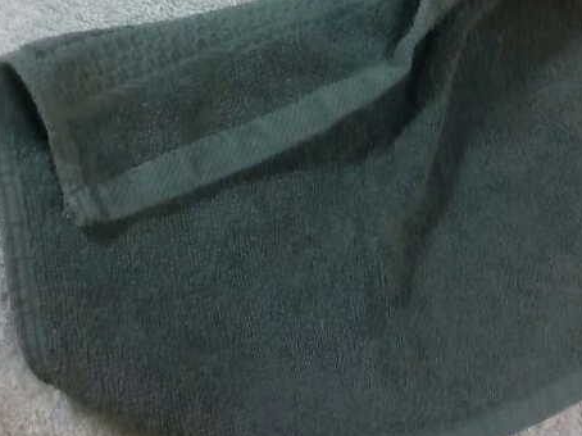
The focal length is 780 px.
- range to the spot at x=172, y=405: 0.264 meters.
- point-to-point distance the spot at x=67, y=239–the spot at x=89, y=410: 0.057 meters.
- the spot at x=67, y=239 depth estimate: 0.266 meters.
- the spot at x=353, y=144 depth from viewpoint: 0.291 meters.
